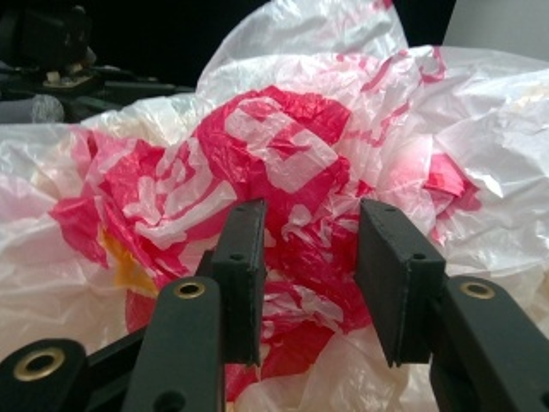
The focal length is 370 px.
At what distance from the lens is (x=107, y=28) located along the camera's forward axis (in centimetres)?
110.6

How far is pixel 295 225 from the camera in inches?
3.72

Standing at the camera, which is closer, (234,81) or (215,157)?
(215,157)

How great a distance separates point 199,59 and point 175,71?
0.318 ft

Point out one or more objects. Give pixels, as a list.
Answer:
- red-and-white bag [278, 145]

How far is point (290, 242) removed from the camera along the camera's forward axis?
9.6 cm

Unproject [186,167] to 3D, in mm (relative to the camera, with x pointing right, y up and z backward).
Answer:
(-26, 12, -112)

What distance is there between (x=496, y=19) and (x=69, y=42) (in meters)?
1.602

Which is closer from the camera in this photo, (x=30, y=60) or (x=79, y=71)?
(x=30, y=60)

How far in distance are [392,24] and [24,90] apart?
0.208 metres

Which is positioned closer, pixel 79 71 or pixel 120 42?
pixel 79 71

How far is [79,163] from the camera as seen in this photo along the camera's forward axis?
0.482 ft

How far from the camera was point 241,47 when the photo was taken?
149 millimetres

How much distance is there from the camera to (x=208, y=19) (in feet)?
4.129

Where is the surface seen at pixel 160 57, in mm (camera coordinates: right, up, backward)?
(-382, 499, -1251)

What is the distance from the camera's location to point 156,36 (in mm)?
1201

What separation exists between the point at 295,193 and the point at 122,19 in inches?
49.30

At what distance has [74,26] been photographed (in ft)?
0.758
